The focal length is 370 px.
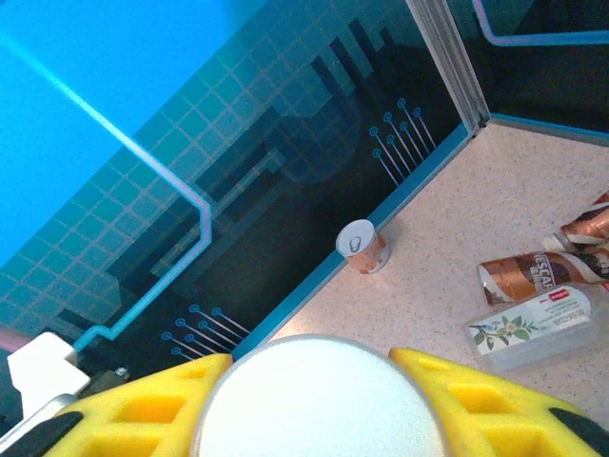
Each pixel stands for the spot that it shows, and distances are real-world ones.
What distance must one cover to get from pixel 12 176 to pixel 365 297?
1.784 ft

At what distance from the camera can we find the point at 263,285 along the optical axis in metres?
0.729

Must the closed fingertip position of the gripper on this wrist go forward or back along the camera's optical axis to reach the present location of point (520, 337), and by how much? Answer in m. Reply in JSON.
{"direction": "forward", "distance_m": 0.295}

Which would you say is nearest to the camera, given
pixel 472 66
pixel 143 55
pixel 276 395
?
pixel 276 395

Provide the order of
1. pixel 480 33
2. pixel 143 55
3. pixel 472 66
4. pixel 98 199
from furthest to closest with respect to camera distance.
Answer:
pixel 472 66 → pixel 480 33 → pixel 98 199 → pixel 143 55

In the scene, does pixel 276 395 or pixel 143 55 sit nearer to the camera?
pixel 276 395

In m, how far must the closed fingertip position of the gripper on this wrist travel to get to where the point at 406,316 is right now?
0.495

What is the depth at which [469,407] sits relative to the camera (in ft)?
0.223

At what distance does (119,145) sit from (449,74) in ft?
1.906

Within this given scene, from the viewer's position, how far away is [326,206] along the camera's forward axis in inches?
28.01

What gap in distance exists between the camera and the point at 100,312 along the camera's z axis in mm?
622

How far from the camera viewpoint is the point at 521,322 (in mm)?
395

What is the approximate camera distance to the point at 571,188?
520 millimetres

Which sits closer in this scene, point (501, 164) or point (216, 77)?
point (216, 77)

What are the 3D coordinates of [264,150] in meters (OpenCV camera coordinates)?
(-0.069, -0.135, 0.619)

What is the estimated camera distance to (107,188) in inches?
21.57

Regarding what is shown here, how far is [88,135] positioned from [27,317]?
1.007ft

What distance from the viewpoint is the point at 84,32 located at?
1.524ft

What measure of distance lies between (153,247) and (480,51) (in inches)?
25.30

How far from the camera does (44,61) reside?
0.461 metres

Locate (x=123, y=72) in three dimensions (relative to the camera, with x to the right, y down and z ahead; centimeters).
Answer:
(-24.6, -21.5, 49.8)

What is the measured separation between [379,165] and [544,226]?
0.308 metres

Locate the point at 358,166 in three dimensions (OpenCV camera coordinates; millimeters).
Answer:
(99, -125, 703)

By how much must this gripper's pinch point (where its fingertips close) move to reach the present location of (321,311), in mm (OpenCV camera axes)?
(26, 108, 576)

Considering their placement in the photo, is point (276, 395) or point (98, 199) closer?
point (276, 395)

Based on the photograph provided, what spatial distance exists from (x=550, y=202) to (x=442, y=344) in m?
0.256

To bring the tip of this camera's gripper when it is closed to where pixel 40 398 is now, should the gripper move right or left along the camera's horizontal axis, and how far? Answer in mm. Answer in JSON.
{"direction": "left", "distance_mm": 89}
